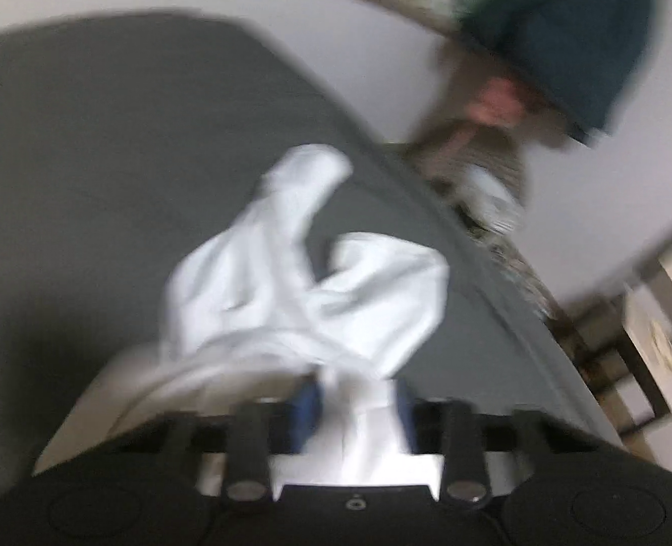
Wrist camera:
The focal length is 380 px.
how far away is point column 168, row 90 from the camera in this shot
The camera is 0.322 m from point column 168, row 90.
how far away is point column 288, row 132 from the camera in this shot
The camera is 0.366 m from point column 288, row 132.
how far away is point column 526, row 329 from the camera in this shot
The camera is 0.357 m from point column 526, row 329.
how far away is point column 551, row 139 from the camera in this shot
The camera is 1.214 m from point column 551, row 139.
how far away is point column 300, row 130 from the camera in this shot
The camera is 0.380 m from point column 300, row 130.
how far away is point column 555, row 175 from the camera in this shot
The camera is 1.258 m from point column 555, row 175.
